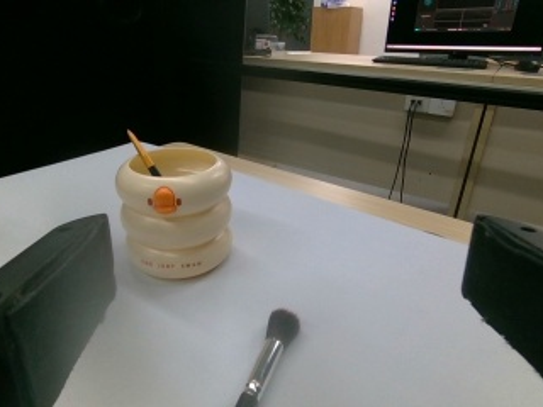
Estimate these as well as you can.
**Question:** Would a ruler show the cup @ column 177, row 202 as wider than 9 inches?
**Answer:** no

